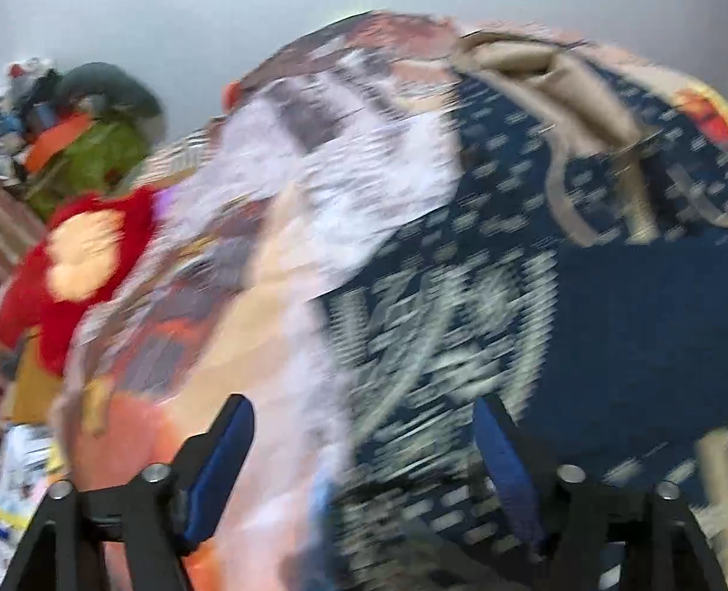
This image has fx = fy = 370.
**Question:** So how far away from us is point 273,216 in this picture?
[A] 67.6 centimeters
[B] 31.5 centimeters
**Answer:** [B] 31.5 centimeters

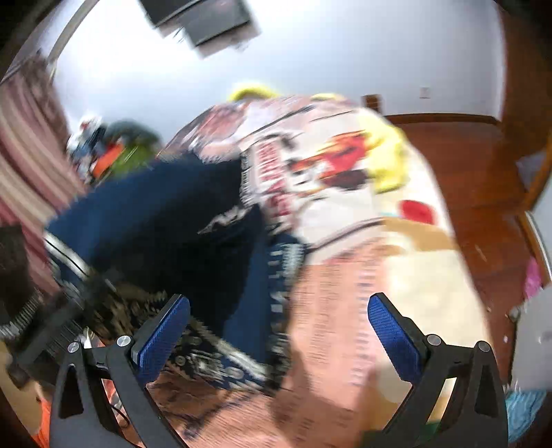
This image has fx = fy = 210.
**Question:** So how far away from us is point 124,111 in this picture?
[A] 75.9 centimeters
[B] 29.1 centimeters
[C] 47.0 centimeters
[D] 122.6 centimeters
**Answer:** [D] 122.6 centimeters

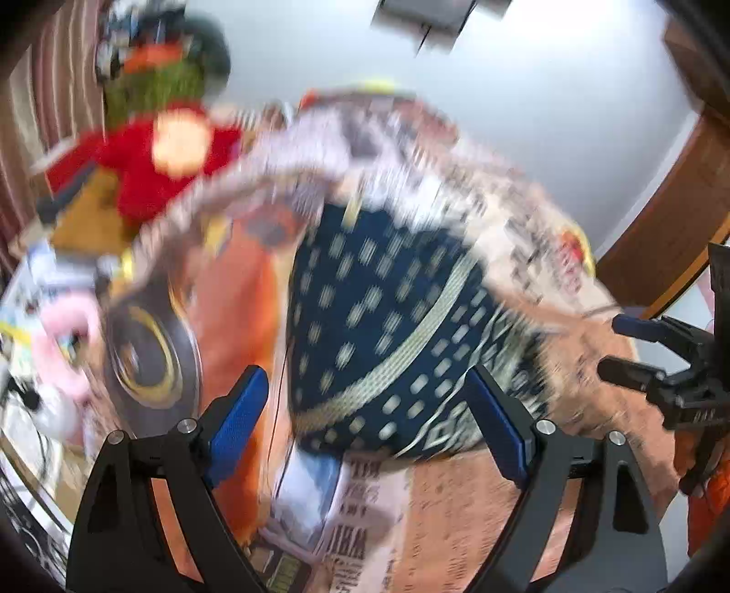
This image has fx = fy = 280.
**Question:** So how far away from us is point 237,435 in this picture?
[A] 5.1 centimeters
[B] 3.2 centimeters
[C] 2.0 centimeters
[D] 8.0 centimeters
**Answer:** [D] 8.0 centimeters

